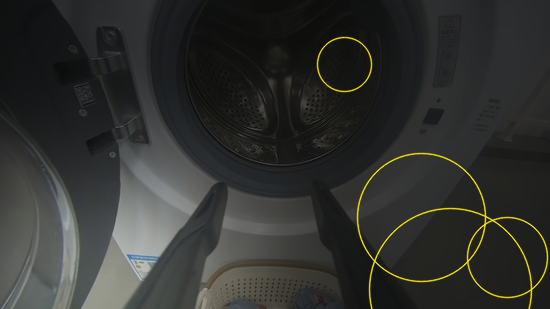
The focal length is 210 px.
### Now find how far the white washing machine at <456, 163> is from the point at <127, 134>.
43.8 cm

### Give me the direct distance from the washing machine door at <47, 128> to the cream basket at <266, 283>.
43.4 cm

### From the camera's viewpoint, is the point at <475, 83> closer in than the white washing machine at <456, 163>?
Yep

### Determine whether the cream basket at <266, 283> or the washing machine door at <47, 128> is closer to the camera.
The washing machine door

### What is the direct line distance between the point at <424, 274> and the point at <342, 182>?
45.4 cm

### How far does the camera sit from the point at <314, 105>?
57.5 cm

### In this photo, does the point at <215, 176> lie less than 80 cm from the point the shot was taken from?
Yep

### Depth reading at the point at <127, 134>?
23.9 cm

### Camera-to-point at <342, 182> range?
33.5 cm

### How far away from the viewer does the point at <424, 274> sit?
54.3 cm

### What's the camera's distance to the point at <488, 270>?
55.6 cm

